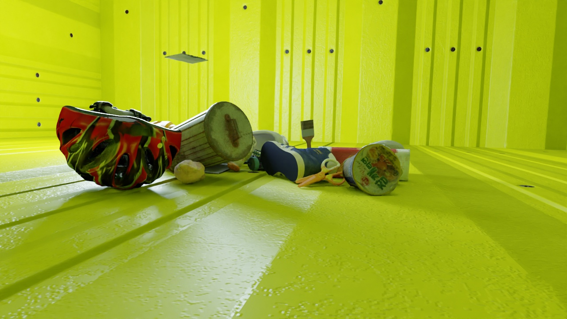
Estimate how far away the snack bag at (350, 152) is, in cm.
100.5
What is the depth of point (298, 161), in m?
0.954
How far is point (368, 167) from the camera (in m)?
0.928
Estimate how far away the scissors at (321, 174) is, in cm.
87.6
